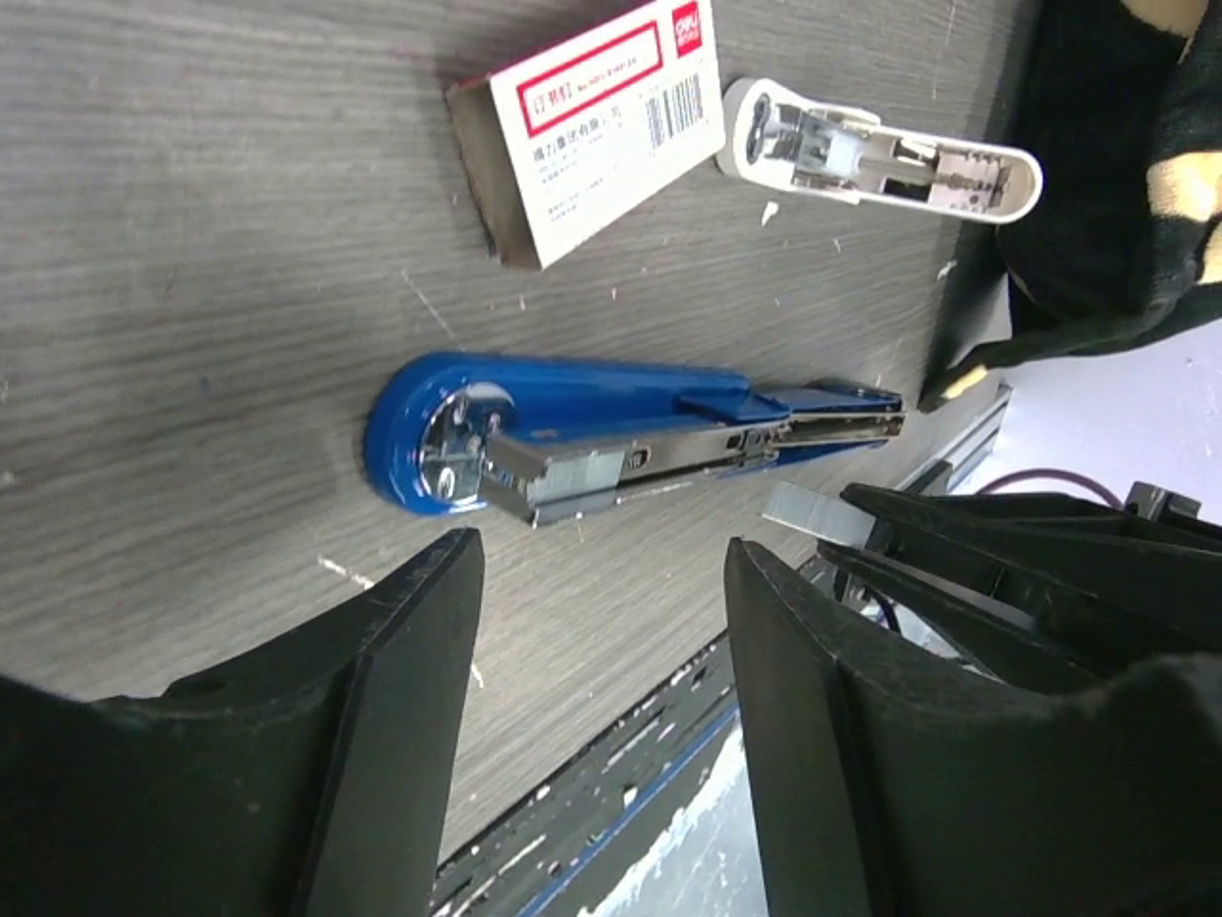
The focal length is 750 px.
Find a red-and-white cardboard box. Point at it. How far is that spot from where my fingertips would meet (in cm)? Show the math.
Where the fingertips would meet: pixel (599, 546), depth: about 14.9 cm
Red-and-white cardboard box: pixel (583, 128), depth: about 15.1 cm
Forward = object depth - fingertip depth = 15.1 - 14.9 = 0.2 cm
Right of the fingertips: about -0.3 cm
Down from the fingertips: about -8.4 cm
Total distance = sqrt(forward^2 + right^2 + down^2) = sqrt(0.2^2 + (-0.3)^2 + (-8.4)^2) = 8.4 cm
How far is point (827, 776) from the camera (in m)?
0.081
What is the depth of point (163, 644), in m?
0.136
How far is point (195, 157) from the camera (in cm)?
11.3
